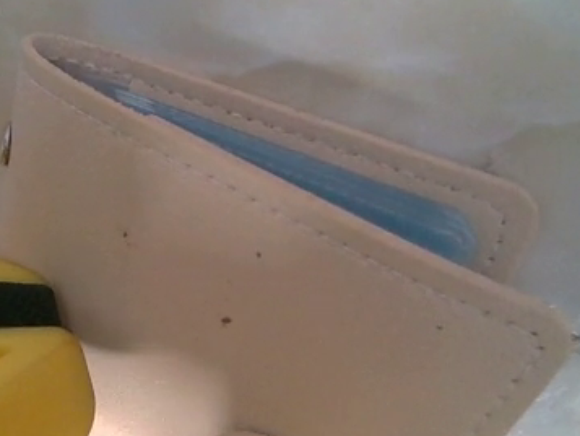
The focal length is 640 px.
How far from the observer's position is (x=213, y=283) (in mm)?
85

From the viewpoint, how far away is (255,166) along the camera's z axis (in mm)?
81

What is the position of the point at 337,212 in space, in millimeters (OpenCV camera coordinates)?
(5, -1, 79)

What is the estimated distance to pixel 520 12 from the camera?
81mm

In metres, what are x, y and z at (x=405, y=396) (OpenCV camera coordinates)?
(0.015, 0.023, 0.083)

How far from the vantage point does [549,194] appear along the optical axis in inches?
3.43

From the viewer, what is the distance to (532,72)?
0.272 ft

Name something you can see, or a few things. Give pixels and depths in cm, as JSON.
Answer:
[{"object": "card holder", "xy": [302, 285], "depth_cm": 8.2}]

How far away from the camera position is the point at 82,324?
0.095m

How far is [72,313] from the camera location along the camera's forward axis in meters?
0.095

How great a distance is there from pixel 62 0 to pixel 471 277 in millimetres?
68

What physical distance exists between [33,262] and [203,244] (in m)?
0.031

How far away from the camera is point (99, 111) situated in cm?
8.3

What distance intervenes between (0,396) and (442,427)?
0.180ft
